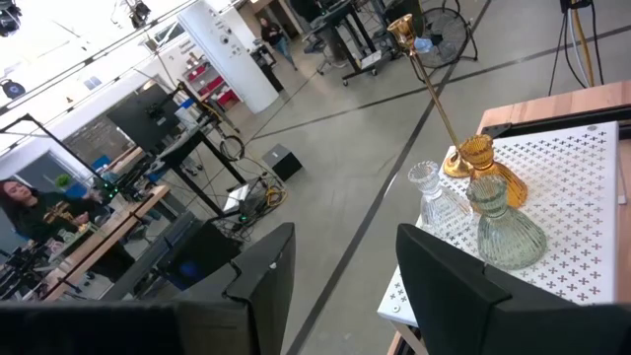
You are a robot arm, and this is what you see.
sideways move needed to align with the gold candlestick at x=456, y=168? Give it in cm. Return JSON. Use signs: + is right. -> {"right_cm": 20.3}
if the hand moves 20cm straight ahead, does it still fall short of the gold candlestick at x=456, y=168
Return JSON. -> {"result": true}
